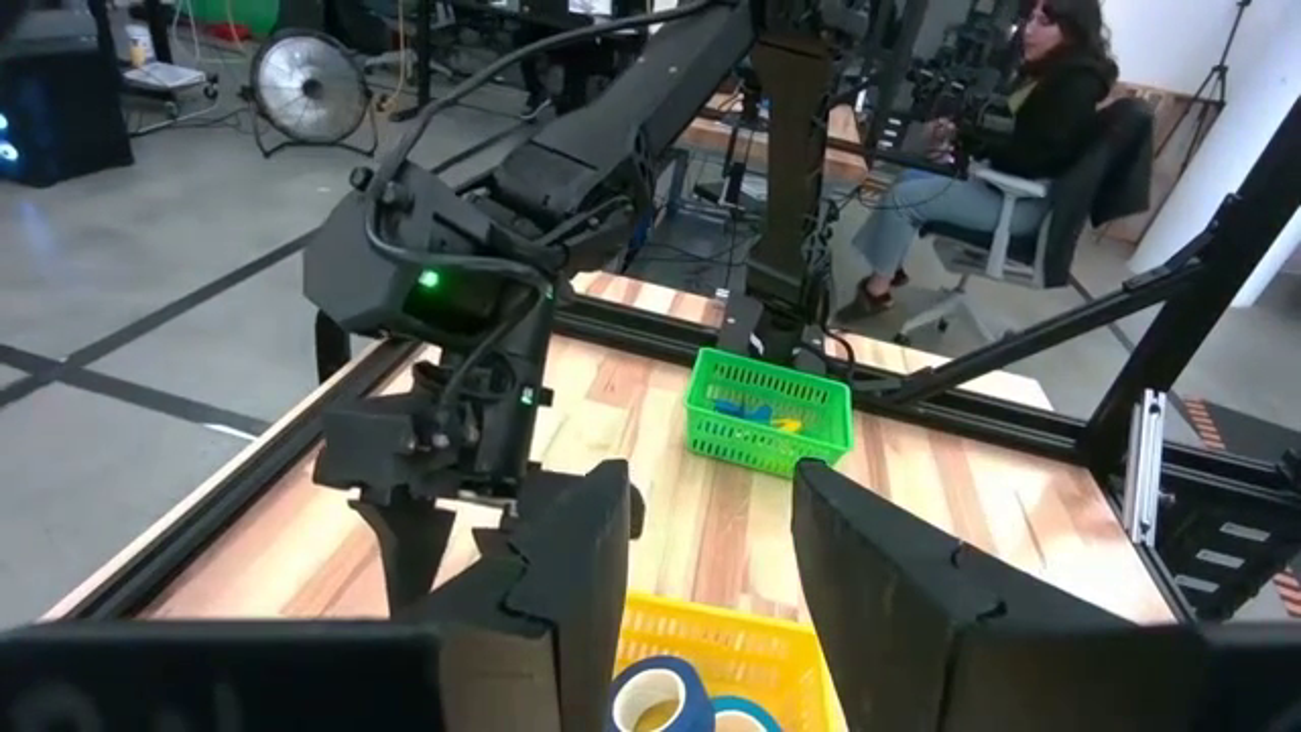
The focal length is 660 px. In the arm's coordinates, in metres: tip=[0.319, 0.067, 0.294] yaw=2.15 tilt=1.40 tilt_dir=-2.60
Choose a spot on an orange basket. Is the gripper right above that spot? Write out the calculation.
Orange basket: at (753, 653)
Spot straight below the gripper: below the image
Offset right in the image ≈ 0.095 m
Offset up in the image ≈ 0.180 m
Image right, in the arm's axes = (cos(yaw), sin(yaw)) = (cos(2.15), sin(2.15)) = (-0.547, 0.837)
Image up, in the arm's axes = (-sin(yaw), cos(yaw)) = (-0.837, -0.547)
Move = offset right × image right + offset up × image up = 0.095 × (-0.547, 0.837) + 0.180 × (-0.837, -0.547) = (-0.203, -0.019) m
Target = tip + move = (0.319, 0.067) + (-0.203, -0.019) = (0.116, 0.048) m
Length of the move = √((-0.203)² + (-0.019)²) = 0.204 m
Lined up (within 0.02 m)? 0.204 ≥ 0.02, so no
